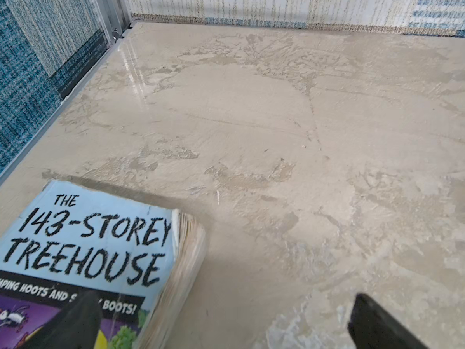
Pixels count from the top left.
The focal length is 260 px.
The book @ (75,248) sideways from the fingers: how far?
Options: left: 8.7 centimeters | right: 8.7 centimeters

left: 8.7 centimeters

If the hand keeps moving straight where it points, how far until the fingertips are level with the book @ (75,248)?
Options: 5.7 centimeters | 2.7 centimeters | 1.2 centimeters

5.7 centimeters

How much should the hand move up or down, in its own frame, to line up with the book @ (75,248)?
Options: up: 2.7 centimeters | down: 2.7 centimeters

down: 2.7 centimeters

